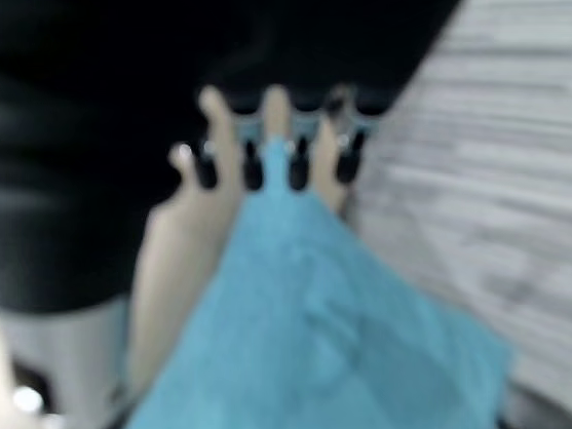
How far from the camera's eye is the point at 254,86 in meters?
0.078

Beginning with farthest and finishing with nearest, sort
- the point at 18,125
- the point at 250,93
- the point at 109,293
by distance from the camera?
1. the point at 109,293
2. the point at 250,93
3. the point at 18,125

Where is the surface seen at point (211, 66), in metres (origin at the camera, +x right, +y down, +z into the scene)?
(-0.015, -0.029, 0.066)

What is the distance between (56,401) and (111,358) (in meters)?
0.024

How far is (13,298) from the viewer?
88 mm

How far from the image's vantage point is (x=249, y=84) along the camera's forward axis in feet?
0.248

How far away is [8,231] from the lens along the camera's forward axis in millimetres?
74

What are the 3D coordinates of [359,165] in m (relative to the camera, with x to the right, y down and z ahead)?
(0.034, -0.022, 0.151)

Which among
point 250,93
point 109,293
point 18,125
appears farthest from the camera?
point 109,293

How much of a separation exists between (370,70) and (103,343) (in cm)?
13.5

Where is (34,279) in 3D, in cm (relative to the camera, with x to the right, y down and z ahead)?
(-7.4, 1.9, 9.4)

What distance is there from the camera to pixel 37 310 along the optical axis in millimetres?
96

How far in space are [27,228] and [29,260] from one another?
2.0 centimetres

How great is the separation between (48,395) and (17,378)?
2.1 cm

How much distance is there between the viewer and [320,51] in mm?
71

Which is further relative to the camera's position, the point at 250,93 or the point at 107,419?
the point at 107,419

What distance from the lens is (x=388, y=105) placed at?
95 mm

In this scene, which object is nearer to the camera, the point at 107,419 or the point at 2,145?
the point at 2,145

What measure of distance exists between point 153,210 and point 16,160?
37 mm

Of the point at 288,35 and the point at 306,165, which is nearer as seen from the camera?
the point at 288,35

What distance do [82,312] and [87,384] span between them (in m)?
0.044

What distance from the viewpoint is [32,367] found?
0.106 metres

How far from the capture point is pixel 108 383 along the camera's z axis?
0.140 meters
